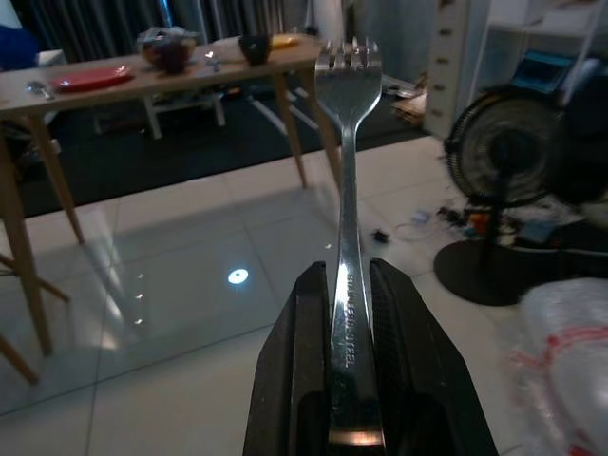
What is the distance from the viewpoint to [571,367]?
0.656 metres

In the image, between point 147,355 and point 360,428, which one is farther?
point 147,355

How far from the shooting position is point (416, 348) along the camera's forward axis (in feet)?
0.242

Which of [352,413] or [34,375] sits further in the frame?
[34,375]

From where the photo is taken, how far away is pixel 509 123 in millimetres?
969

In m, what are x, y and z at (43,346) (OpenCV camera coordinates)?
(-0.727, 0.337, 1.089)

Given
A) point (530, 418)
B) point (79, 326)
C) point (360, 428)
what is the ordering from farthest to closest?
1. point (79, 326)
2. point (530, 418)
3. point (360, 428)

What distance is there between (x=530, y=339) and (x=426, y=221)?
2.413 ft

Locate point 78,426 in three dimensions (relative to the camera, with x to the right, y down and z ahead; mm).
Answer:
(-533, 474, 924)

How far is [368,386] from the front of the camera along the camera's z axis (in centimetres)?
8.0

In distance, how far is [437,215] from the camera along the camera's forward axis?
1527mm

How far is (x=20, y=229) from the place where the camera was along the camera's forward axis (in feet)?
3.242

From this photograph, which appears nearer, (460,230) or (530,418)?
(530,418)

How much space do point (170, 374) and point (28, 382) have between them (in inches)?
14.85

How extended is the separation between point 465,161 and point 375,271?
102.5 centimetres

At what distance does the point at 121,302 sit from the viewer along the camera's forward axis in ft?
4.155

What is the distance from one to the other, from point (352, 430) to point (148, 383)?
3.521ft

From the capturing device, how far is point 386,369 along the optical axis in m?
0.077

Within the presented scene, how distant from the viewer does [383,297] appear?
9.2cm

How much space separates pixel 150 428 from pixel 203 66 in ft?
2.900

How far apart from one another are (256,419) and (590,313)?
88.0 centimetres

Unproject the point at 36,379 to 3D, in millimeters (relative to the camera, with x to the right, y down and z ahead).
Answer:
(-707, 408, 1035)

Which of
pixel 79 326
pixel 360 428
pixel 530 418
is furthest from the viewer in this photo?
pixel 79 326
